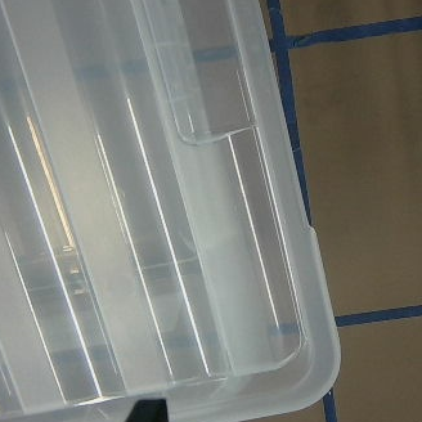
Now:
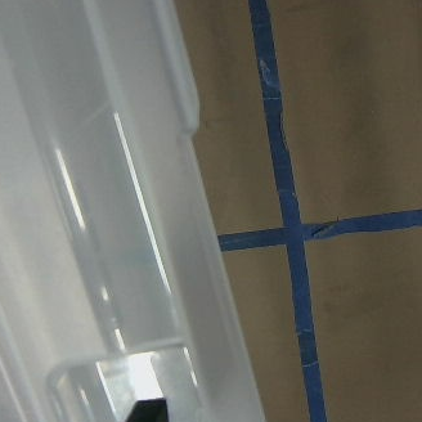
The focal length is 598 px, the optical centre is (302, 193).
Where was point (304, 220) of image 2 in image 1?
[287, 32]
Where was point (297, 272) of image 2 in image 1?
[283, 74]
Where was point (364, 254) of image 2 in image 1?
[332, 59]
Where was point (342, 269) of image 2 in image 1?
[316, 71]
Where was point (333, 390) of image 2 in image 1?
[312, 171]
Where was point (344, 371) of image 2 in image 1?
[319, 155]
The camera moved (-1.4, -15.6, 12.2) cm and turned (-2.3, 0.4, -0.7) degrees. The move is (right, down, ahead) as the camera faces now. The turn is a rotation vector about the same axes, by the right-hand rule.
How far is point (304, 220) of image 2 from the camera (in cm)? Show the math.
Same point in image 1: (287, 32)
Lens distortion: small
With the camera's turn undone = (287, 32) rotated by (2.3, -0.4, 0.7) degrees = (285, 6)
Disparity in y = 6 - 220 = -214 px
Pixels from centre = 6 - 193 = -187 px
Depth = (focal length · move down - pixels from centre · move ahead) / disparity = (598 · (-15.6) - (-187) · 12.2) / (-214) = (-9328.8 - (-2281.4)) / (-214) = -7047.4 / (-214) = 32.9 cm
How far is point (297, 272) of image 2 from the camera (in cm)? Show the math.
Same point in image 1: (283, 74)
Lens distortion: small
With the camera's turn undone = (283, 74) rotated by (2.3, -0.4, 0.7) degrees = (280, 49)
Disparity in y = 49 - 272 = -223 px
Pixels from centre = 49 - 193 = -144 px
Depth = (focal length · move down - pixels from centre · move ahead) / disparity = (598 · (-15.6) - (-144) · 12.2) / (-223) = (-9328.8 - (-1756.8)) / (-223) = -7572 / (-223) = 34.0 cm
